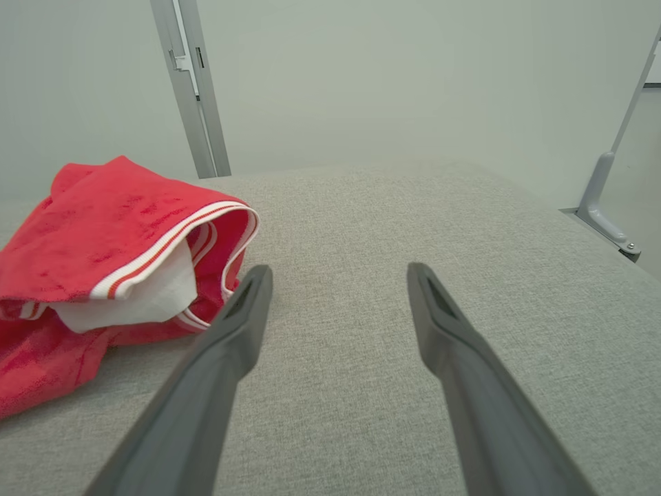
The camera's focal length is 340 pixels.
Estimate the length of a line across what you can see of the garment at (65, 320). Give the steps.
Actual size: about 9.1 cm
Opposite edges: (21, 225), (92, 377)
Size in pixels = sqrt((92 - 21)^2 + (377 - 225)^2) = 168 px
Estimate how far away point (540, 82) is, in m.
0.735
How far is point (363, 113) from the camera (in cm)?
70.3
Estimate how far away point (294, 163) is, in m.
0.736
